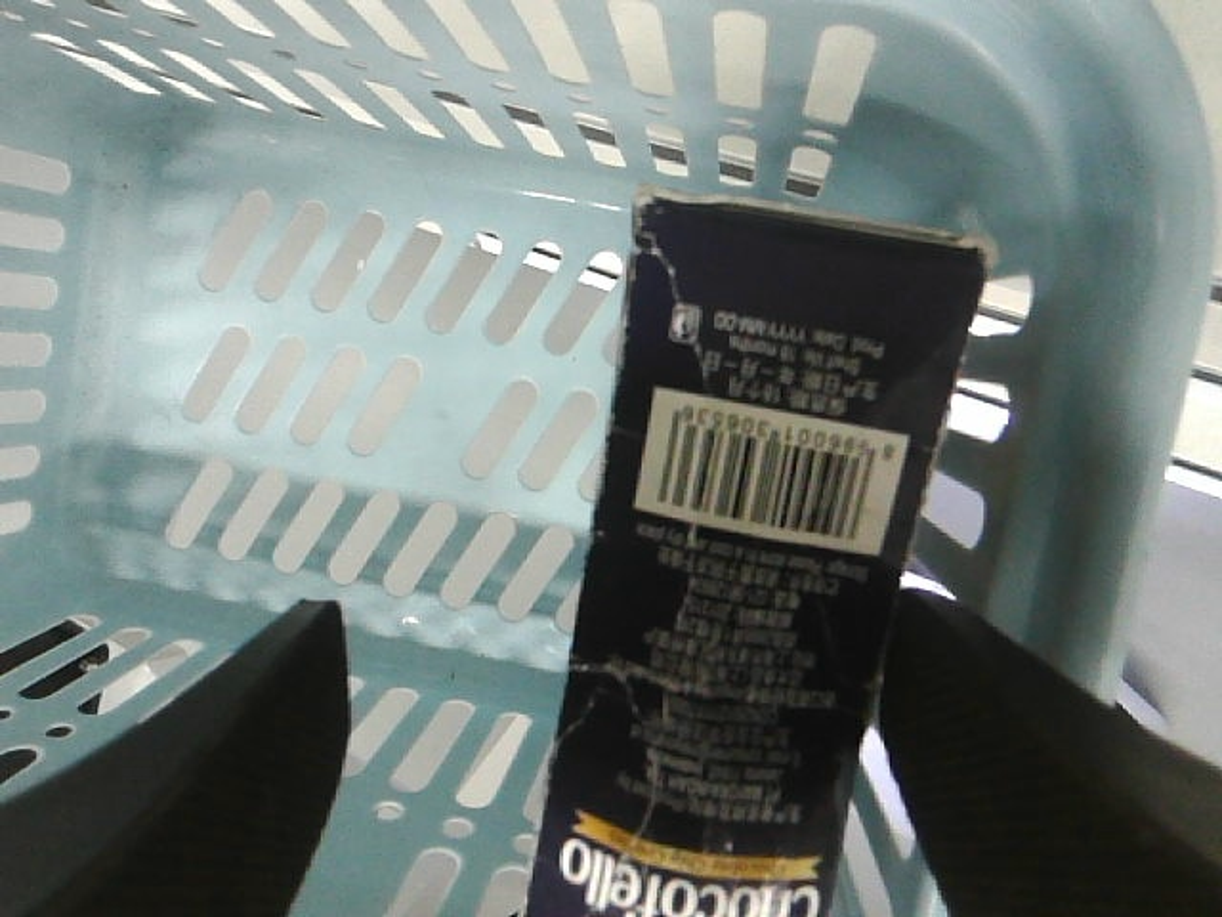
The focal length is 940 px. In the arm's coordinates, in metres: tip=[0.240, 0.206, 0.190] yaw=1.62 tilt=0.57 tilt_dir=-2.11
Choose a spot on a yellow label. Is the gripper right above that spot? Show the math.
Yellow label: pixel (655, 854)
Going straight down, the gripper lands at: (612, 663)
Offset right in the picture ~ 0.008 m
Offset up in the picture ~ -0.021 m
Picture right, in the arm's axes = (cos(yaw), sin(yaw)) = (cos(1.62), sin(1.62)) = (-0.049, 0.999)
Picture up, in the arm's axes = (-sin(yaw), cos(yaw)) = (-0.999, -0.049)
Move = offset right * picture right + offset up * picture up = 0.008 * (-0.049, 0.999) + (-0.021) * (-0.999, -0.049) = (0.021, 0.009) m
Goal = tip + move = (0.240, 0.206) + (0.021, 0.009) = (0.261, 0.215) m
Length of the move = sqrt(0.021**2 + 0.009**2) = 0.023 m
Lined up (within 0.02 m)? 0.023 >= 0.02, so no
